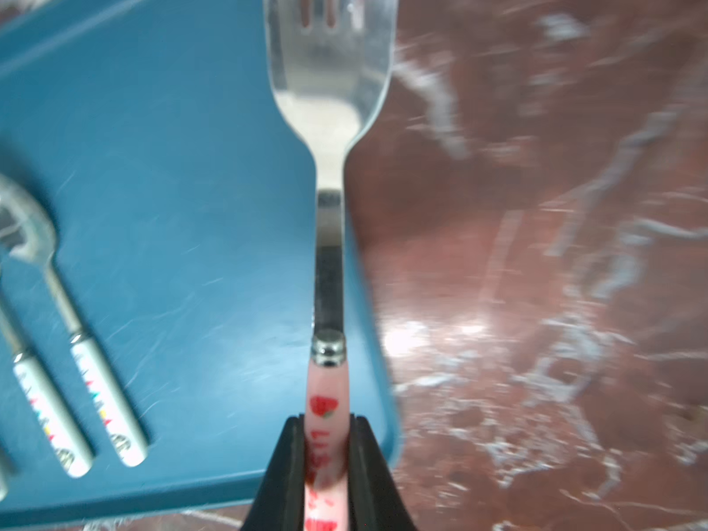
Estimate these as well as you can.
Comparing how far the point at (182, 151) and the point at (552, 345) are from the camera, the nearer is the point at (182, 151).
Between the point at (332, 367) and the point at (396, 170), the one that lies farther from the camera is the point at (396, 170).
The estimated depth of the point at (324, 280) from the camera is 79 mm.
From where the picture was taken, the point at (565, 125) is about 140 mm away.
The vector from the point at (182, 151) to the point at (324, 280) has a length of 117 mm.
